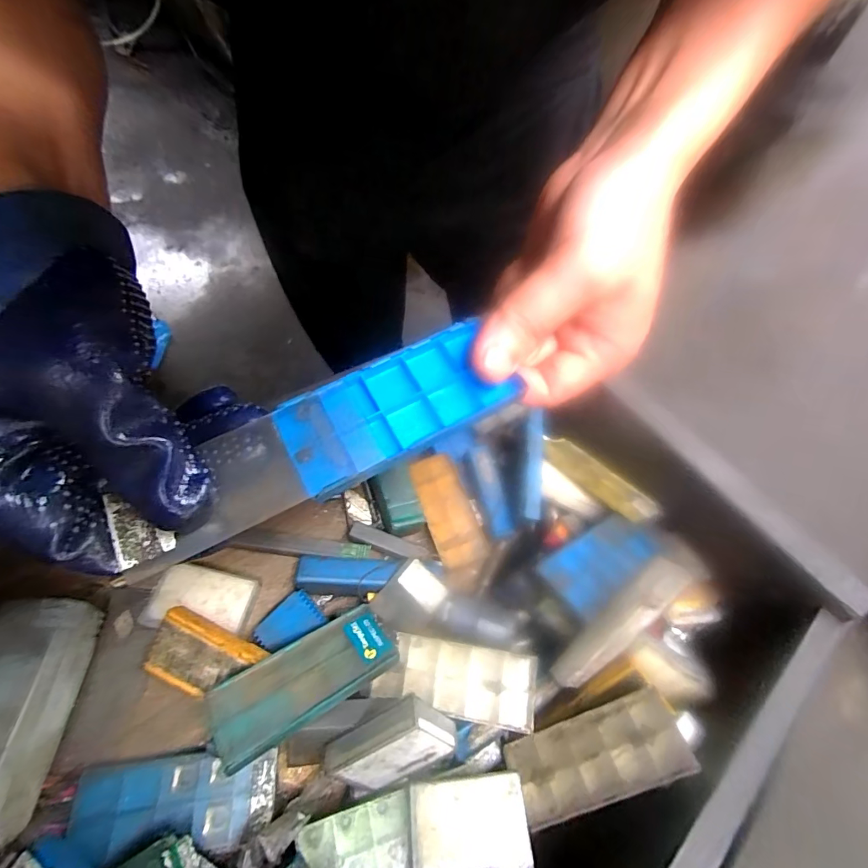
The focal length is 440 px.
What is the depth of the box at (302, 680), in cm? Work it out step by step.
Opposite edges: (210, 747), (391, 632)
Actual span ≈ 12.2 cm
Span in the image = √((391 - 210)² + (747 - 632)²) = 214 px
Distance = focal length × actual span / span in the image = 440 × 12.2 / 214 = 25.1 cm
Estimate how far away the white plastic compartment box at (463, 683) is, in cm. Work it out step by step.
Opposite edges: (372, 681), (534, 710)
Actual span ≈ 9.9 cm
Span in the image = √((534 - 372)² + (710 - 681)²) = 165 px
Distance = focal length × actual span / span in the image = 440 × 9.9 / 165 = 26.4 cm
